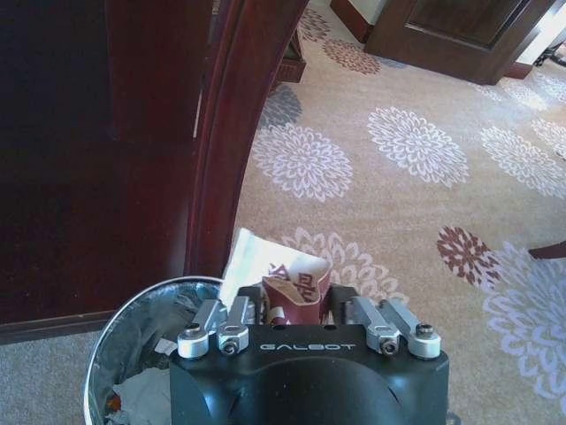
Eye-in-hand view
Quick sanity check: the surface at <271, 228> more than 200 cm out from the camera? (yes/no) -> No.
